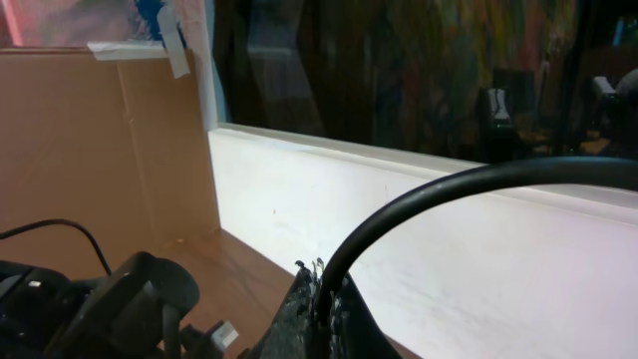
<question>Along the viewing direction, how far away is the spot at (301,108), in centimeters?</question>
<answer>89.5 centimeters</answer>
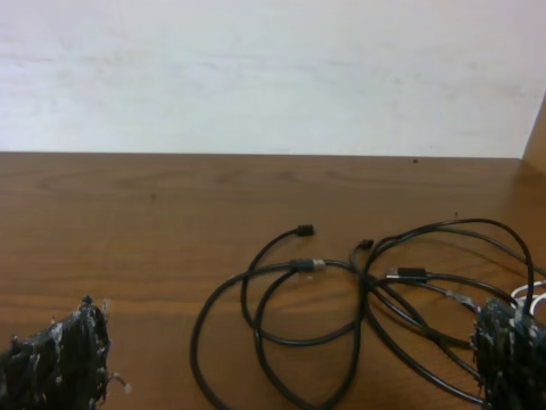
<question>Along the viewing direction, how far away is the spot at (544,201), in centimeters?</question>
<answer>52.7 centimeters</answer>
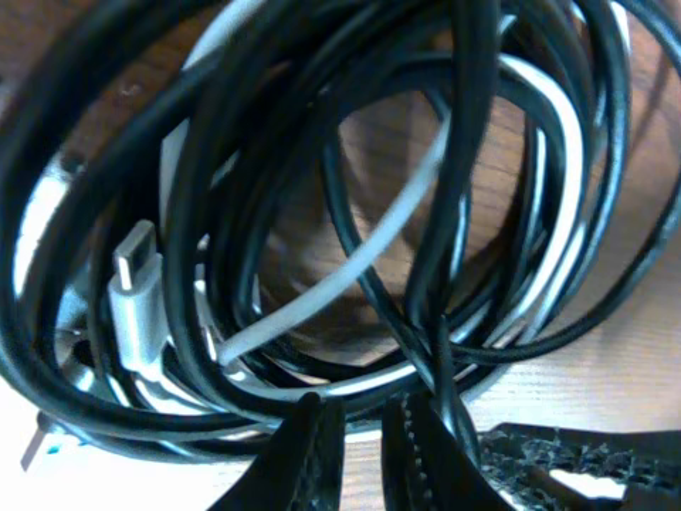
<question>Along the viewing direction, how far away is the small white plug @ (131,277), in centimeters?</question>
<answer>7.7 centimeters</answer>
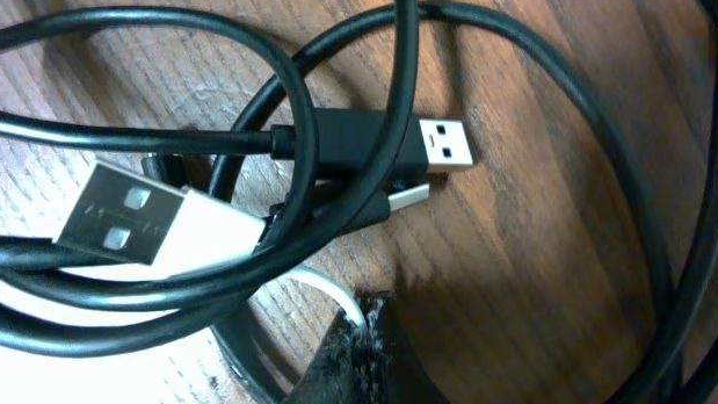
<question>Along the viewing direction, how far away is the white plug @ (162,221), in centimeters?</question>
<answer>6.4 centimeters</answer>
